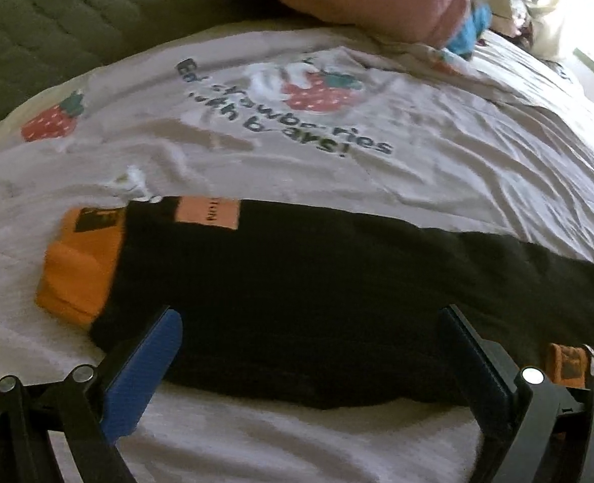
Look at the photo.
[INFO] the surface at column 64, row 340 to the surface at column 540, row 126 dist: 0.663 m
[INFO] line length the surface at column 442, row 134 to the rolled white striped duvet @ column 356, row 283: Rolled white striped duvet not visible
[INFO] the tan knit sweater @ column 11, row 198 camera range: Not in the image
[INFO] distance from camera to the surface at column 382, row 425: 0.143 m
